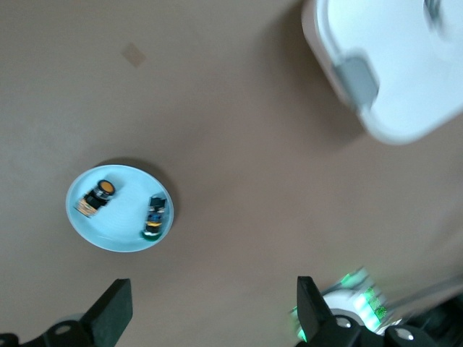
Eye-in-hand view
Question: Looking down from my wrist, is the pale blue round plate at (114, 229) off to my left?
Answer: yes

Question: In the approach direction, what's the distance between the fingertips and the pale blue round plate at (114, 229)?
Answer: Roughly 37.6 cm.

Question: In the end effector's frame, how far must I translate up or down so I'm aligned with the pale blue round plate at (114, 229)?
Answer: 7.4 cm down.

